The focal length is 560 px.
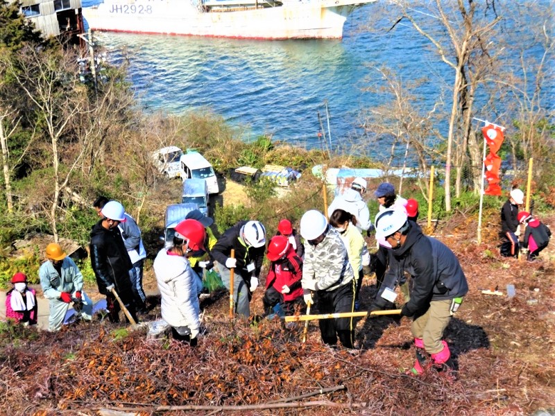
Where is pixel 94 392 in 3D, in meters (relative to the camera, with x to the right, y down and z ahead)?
(-1.73, 1.75, 5.28)

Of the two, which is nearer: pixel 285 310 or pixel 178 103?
pixel 285 310

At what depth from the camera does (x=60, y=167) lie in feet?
59.9

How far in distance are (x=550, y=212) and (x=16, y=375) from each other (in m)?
10.1

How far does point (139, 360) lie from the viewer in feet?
18.2

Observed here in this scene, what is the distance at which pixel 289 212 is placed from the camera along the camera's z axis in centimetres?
1438

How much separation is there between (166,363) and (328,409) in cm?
165

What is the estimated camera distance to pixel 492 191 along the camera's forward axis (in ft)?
37.0

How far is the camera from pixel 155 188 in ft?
67.5

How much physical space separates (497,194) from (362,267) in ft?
16.5

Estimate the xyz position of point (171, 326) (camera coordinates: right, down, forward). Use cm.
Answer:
(-114, 128, 600)

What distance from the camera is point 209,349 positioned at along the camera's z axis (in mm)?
5719

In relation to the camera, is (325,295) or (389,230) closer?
(389,230)

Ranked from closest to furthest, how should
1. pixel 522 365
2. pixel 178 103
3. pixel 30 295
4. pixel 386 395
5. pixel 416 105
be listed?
pixel 386 395
pixel 522 365
pixel 30 295
pixel 416 105
pixel 178 103

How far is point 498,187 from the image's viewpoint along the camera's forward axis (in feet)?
37.0

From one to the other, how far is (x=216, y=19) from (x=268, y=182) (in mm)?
41581

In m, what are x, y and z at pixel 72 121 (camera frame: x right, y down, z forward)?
(-7.71, -3.25, 20.95)

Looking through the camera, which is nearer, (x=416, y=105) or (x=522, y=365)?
(x=522, y=365)

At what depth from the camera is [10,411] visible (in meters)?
5.20

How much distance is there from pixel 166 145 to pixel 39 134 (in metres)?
5.41

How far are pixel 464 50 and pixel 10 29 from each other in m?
17.5

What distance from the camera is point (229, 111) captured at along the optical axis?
39188 mm

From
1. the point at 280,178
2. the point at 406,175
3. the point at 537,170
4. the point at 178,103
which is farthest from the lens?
the point at 178,103
